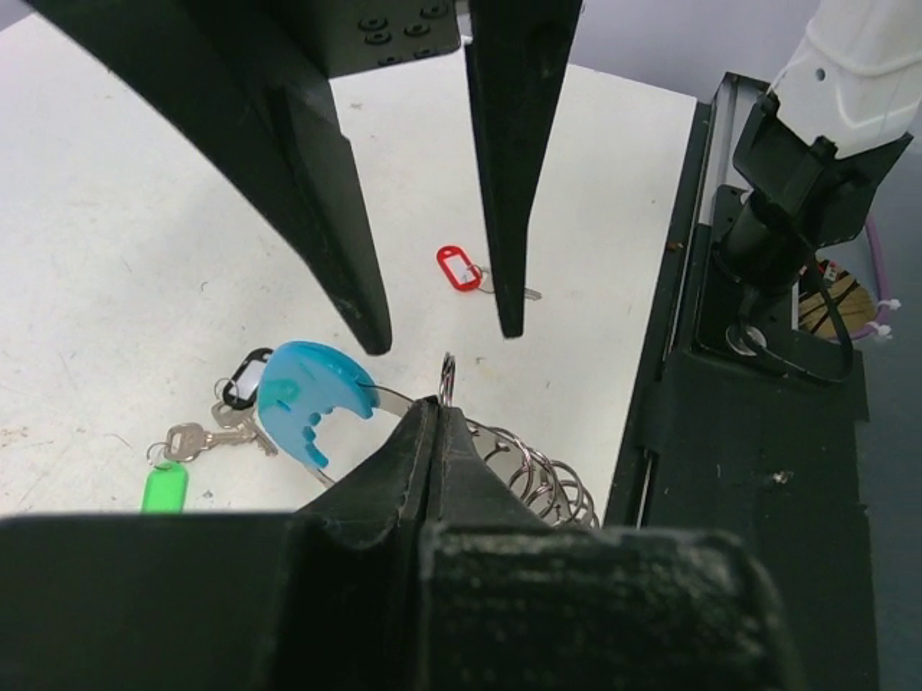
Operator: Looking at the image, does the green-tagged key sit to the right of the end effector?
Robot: No.
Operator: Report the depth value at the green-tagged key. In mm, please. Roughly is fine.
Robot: 327
